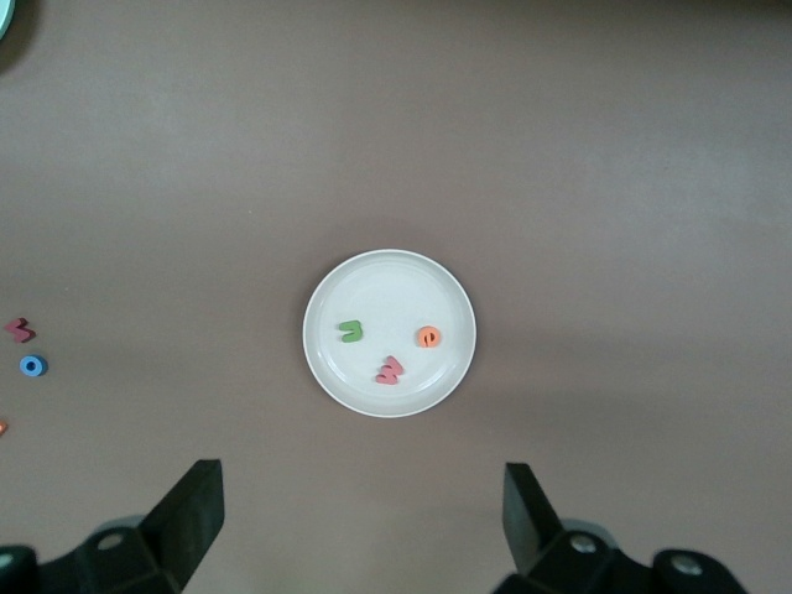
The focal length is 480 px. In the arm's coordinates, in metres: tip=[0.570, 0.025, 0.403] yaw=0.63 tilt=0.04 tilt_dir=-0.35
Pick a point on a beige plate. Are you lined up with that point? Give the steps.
Beige plate: at (390, 279)
Where the gripper would land: (379, 299)
Offset right in the picture ≈ 0.013 m
Offset up in the picture ≈ 0.024 m
Picture right, in the arm's axes = (cos(yaw), sin(yaw)) = (cos(0.63), sin(0.63)) = (0.808, 0.589)
Picture up, in the arm's axes = (-sin(yaw), cos(yaw)) = (-0.589, 0.808)
Move = offset right × picture right + offset up × picture up = 0.013 × (0.808, 0.589) + 0.024 × (-0.589, 0.808) = (-0.004, 0.027) m
New position = tip + move = (0.570, 0.025) + (-0.004, 0.027) = (0.566, 0.052) m
Distance to move = √((-0.004)² + 0.027²) = 0.027 m
Lined up (within 0.02 m)? 0.027 ≥ 0.02, so no
